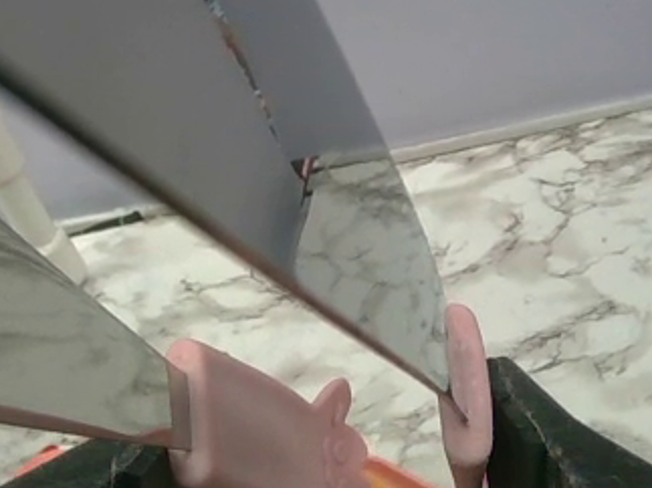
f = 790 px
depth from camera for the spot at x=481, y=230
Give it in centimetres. The depth is 56.5 centimetres.
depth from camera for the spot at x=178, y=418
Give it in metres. Somewhere near 0.096 metres.
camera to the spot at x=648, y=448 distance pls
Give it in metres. I'd say 0.417 metres.
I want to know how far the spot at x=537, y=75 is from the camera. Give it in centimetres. Estimated at 63.1 centimetres.
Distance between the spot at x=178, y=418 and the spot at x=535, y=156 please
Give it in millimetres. Estimated: 551 millimetres.
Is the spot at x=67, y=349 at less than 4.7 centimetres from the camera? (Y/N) N
